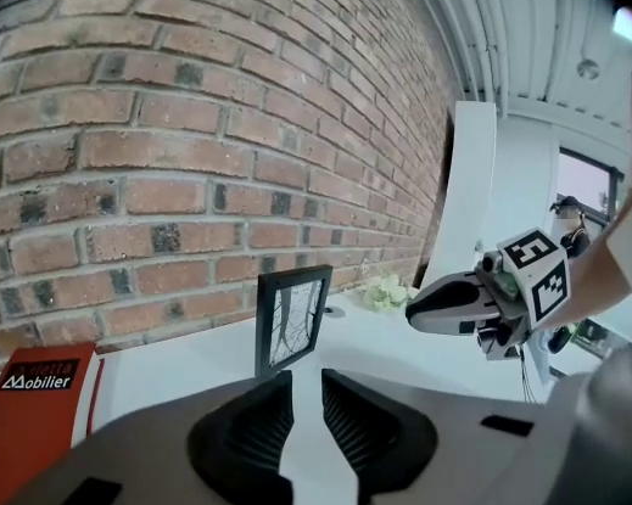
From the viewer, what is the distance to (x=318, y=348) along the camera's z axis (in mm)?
298

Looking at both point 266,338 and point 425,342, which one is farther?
point 425,342

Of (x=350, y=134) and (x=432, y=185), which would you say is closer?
(x=350, y=134)

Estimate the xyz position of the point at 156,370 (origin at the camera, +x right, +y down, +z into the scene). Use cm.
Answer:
(-22.2, 15.9, 17.0)

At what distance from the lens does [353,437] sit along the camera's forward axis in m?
0.060

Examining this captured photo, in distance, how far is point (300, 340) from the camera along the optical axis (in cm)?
25.5

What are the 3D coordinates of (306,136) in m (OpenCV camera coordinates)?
(-0.017, -0.228, 0.337)

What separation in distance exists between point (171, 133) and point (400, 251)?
895 millimetres

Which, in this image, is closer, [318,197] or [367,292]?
[318,197]

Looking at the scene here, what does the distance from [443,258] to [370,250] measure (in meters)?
0.767

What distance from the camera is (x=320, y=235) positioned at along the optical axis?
1.435 feet

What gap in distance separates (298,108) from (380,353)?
485mm

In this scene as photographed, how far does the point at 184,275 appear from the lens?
9.55 inches

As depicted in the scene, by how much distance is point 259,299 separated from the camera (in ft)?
0.598

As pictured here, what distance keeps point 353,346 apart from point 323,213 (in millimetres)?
293

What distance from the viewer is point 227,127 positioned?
0.235 m

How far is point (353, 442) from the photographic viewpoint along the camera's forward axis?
2.31 inches

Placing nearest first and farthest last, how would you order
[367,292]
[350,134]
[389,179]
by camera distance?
[350,134] → [367,292] → [389,179]

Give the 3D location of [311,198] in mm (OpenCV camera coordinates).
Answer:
(-10, -114, 388)

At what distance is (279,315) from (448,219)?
1.247 metres

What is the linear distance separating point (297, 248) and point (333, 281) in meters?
0.178

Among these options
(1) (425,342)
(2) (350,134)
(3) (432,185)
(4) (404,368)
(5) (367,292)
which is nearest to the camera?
(4) (404,368)

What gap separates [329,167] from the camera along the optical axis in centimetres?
40.1
